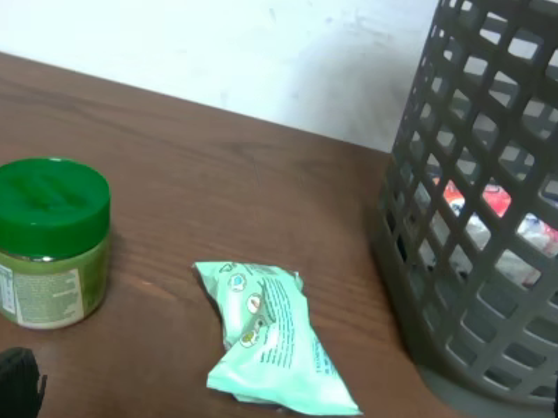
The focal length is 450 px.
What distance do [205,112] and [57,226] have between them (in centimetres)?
38.2

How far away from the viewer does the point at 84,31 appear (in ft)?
1.823

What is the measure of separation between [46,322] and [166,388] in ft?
0.259

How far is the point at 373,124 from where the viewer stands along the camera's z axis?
61.4cm

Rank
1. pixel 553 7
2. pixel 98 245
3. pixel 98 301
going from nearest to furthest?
pixel 553 7 < pixel 98 245 < pixel 98 301

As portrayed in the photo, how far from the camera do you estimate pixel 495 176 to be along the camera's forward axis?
239 mm

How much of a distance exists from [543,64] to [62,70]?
1.812ft

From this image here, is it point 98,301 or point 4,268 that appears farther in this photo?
point 98,301

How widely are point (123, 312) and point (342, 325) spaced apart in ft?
0.513

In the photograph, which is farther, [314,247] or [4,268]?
[314,247]

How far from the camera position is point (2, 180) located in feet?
0.772

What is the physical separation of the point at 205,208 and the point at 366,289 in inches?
6.19

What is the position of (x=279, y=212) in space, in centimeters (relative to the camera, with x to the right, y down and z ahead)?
(0.0, 0.3, 43.7)

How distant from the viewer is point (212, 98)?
599 mm

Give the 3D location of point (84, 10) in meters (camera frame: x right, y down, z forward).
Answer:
(-0.238, -0.243, 0.542)

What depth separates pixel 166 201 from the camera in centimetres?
40.2

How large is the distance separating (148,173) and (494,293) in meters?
0.314

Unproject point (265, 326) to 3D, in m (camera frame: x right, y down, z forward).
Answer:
(-0.008, 0.065, 0.250)

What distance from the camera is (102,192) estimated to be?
0.250 metres

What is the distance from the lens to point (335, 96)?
0.594 metres

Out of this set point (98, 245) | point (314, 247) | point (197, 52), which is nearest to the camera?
point (98, 245)

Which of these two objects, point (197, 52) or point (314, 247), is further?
point (197, 52)

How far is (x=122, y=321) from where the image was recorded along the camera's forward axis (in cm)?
28.3
